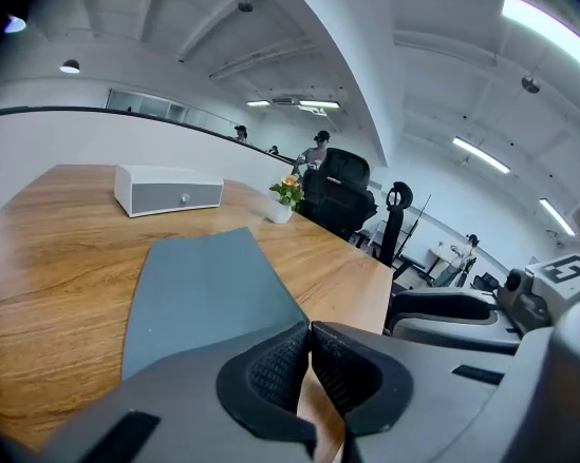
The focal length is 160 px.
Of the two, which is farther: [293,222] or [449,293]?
[293,222]

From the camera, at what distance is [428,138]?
117.65 inches

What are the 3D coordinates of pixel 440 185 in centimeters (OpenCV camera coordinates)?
(379.8, -130.3, 305.4)

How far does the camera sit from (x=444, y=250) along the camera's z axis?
2991 millimetres

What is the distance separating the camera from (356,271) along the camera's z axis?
15.89 inches

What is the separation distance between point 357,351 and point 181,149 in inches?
38.16

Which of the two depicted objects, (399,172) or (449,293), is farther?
(399,172)

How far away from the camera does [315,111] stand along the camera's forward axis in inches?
148.81

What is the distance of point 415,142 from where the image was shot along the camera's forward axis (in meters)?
3.27

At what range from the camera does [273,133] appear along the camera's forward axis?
5103 mm

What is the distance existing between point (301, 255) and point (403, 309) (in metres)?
0.26

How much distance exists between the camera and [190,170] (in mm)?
435

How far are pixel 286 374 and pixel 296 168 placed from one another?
4.665 ft

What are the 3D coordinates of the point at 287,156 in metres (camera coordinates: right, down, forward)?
(-0.095, -2.415, 4.949)

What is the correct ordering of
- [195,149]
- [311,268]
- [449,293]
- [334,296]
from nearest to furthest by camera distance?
[449,293]
[334,296]
[311,268]
[195,149]

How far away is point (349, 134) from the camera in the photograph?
13.549 ft

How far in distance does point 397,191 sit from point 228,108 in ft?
19.73

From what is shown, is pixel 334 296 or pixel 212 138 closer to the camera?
pixel 334 296

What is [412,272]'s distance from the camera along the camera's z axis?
3302 mm

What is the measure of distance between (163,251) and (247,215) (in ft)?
1.00

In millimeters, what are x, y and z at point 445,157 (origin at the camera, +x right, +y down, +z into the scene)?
(3926, -2046, 2878)

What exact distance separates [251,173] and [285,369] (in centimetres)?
113.7

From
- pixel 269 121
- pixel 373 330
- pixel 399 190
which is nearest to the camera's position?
pixel 373 330
